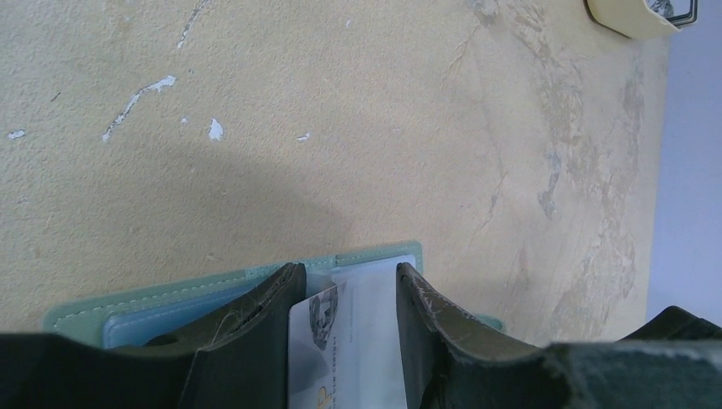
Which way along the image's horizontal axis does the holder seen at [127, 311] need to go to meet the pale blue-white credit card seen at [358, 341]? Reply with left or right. Right
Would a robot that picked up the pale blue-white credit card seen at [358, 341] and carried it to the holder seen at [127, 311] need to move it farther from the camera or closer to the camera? Closer
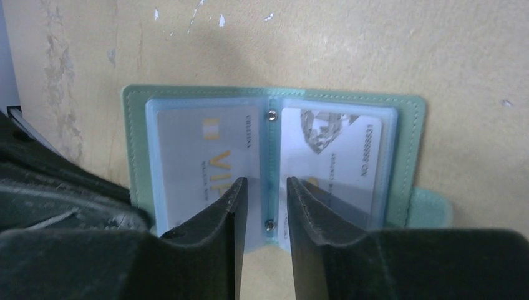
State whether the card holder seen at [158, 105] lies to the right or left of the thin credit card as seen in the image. Left
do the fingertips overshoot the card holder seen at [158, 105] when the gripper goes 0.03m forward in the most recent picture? Yep
